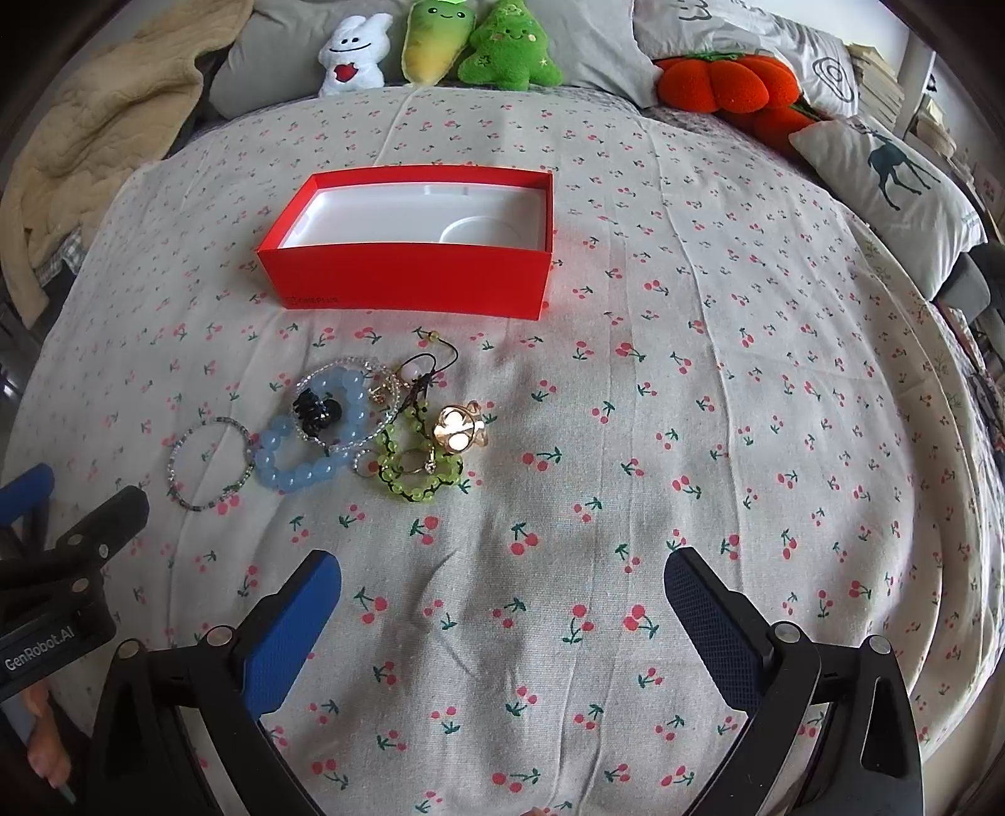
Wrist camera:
Operator: Would someone be mistaken to describe the red box seen at <402, 256> as smaller than the tiny gold-coloured trinket seen at <458, 429>?
Robot: Yes
Operator: If the length of the red box seen at <402, 256> is found by multiplying the length of the tiny gold-coloured trinket seen at <458, 429> by some factor, would a factor smaller than 1 be wrong?
Robot: Yes
